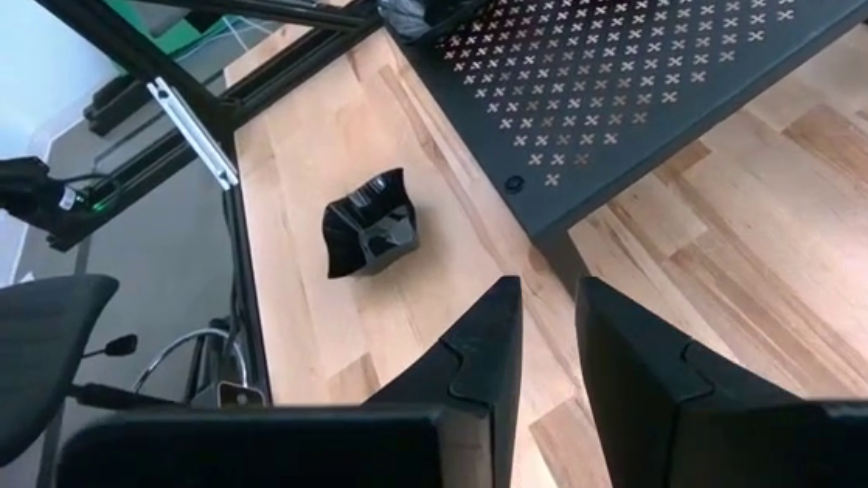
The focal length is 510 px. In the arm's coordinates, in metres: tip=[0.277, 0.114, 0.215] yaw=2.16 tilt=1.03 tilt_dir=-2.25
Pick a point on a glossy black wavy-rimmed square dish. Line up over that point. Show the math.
Glossy black wavy-rimmed square dish: at (370, 218)
Where the gripper would land: (706, 452)
Error right in the picture: about -0.235 m
Error up in the picture: about 0.197 m
Picture right, in the arm's axes = (cos(yaw), sin(yaw)) = (cos(2.16), sin(2.16)) = (-0.556, 0.831)
Picture up, in the arm's axes = (-sin(yaw), cos(yaw)) = (-0.831, -0.556)
Move = error right * picture right + error up * picture up = -0.235 * (-0.556, 0.831) + 0.197 * (-0.831, -0.556) = (-0.033, -0.305) m
New position = tip + move = (0.277, 0.114) + (-0.033, -0.305) = (0.244, -0.191) m
Distance to move = sqrt((-0.033)^2 + (-0.305)^2) = 0.307 m
Lined up already (within 0.02 m)? 0.307 >= 0.02, so no
